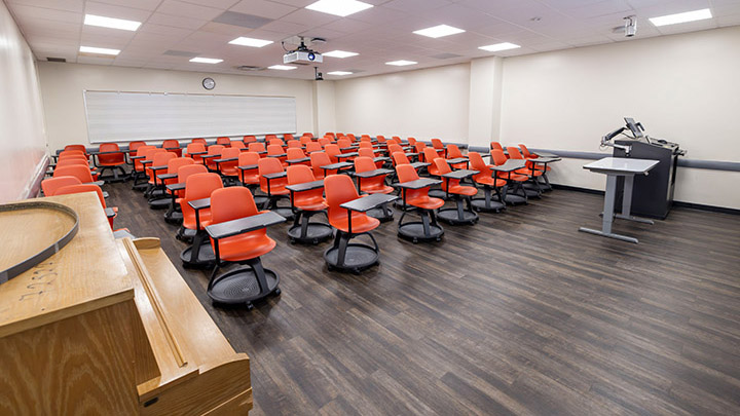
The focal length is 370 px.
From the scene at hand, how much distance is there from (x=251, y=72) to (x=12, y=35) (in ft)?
21.1

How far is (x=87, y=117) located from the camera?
30.4ft

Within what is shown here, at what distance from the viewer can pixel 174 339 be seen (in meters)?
1.01

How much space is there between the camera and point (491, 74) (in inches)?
331

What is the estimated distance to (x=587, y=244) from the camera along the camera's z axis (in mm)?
4656

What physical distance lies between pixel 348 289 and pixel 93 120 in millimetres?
9405

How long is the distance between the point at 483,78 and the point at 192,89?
796 centimetres

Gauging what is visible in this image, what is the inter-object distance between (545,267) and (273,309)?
2.84m

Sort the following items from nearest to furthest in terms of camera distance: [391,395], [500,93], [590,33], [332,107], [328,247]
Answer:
[391,395], [328,247], [590,33], [500,93], [332,107]

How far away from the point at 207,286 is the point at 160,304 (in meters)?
2.66

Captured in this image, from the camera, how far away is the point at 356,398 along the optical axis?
219 cm

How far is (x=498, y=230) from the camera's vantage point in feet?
17.3

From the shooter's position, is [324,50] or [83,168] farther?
[324,50]

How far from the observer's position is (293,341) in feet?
8.95

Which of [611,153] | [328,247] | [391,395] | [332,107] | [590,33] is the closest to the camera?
[391,395]

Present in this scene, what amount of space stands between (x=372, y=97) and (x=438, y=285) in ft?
31.5

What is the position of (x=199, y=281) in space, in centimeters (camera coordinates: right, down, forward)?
(-168, 73, 367)

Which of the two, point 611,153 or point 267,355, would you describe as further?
point 611,153

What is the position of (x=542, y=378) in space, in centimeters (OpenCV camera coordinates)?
(108, 107, 234)

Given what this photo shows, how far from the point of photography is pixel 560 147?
7945mm

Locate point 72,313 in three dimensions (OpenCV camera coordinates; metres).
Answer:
(-0.55, 0.20, 0.69)

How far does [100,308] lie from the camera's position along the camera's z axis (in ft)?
2.38

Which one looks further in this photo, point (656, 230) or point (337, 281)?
point (656, 230)
